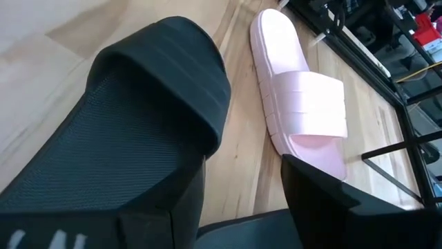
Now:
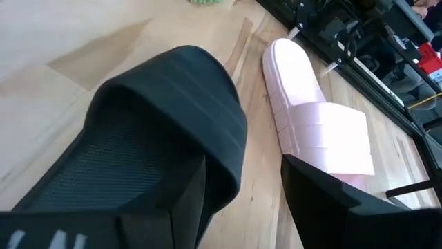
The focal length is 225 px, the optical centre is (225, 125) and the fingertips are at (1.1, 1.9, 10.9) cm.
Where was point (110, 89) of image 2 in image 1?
[109, 56]
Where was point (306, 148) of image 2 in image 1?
[287, 113]
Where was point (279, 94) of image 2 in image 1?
[264, 64]
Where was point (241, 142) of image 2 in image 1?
[224, 105]
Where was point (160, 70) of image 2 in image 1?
[152, 40]
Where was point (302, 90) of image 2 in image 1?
[286, 60]
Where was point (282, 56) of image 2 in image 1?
[269, 26]
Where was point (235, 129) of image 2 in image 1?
[219, 94]
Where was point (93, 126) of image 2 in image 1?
[94, 91]
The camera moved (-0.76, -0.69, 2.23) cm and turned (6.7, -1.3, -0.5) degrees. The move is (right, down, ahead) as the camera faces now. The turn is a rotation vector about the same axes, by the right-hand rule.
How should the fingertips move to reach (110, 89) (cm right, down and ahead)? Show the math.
In image 1: (109, 56)
Lens distortion: small
Without the rotation = (109, 56) rotated by (-6.7, 1.3, 0.5) degrees = (119, 84)
Shift in x = 119 - 110 = 9 px, too small to triangulate
Depth by eye ≈ 12.5 cm
Right of the camera = (x - centre x) × depth / focal length = (110 - 225) × 12.5 / 225 = -6.4 cm
Down from the camera = (y - centre y) × depth / focal length = (89 - 125) × 12.5 / 225 = -2.0 cm
Offset = (right, down, depth) - fingertips = (-6.4, -2.0, 12.5) - (1.1, 1.9, 10.9) = (-7.5, -3.9, 1.6) cm
Between the fingers? no
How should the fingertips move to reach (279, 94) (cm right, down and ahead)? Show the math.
In image 1: (264, 64)
Lens distortion: small
Without the rotation = (264, 64) rotated by (-6.7, 1.3, 0.5) degrees = (269, 92)
Shift in x = 269 - 279 = -10 px
Pixels from centre = 269 - 225 = 44 px
Depth = (focal length × move right - pixels from centre × move ahead) / shift = (225 × (-0.76) - 44 × 2.23) / (-10) = (-171 - 98.12) / (-10) = -269.12 / (-10) = 26.9 cm
Right of the camera = (x - centre x) × depth / focal length = (279 - 225) × 26.9 / 225 = 6.5 cm
Down from the camera = (y - centre y) × depth / focal length = (94 - 125) × 26.9 / 225 = -3.7 cm
Offset = (right, down, depth) - fingertips = (6.5, -3.7, 26.9) - (1.1, 1.9, 10.9) = (5.4, -5.6, 16.0) cm
Between the fingers? no
